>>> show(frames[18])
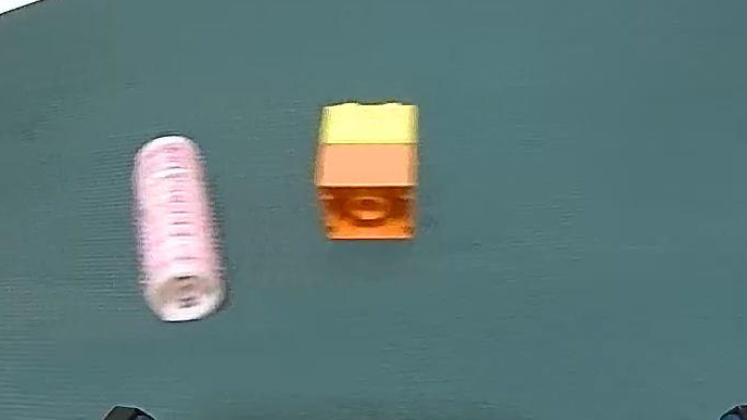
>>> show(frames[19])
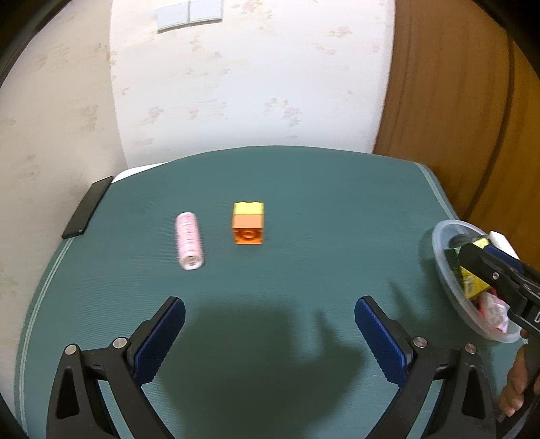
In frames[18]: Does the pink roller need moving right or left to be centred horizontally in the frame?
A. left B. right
B. right

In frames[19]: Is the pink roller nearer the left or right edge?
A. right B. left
B. left

